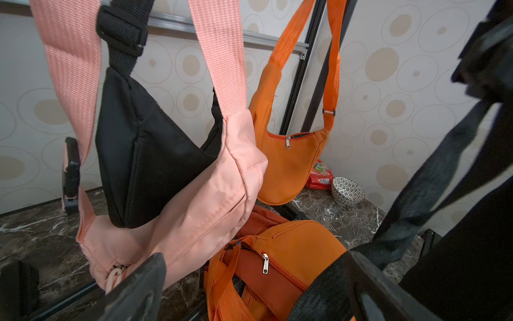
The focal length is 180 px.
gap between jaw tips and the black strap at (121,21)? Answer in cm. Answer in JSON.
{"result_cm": 17.6}
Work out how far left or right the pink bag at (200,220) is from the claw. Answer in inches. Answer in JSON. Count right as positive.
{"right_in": -2.0}
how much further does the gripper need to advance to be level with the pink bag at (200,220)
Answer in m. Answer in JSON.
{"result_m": 0.068}
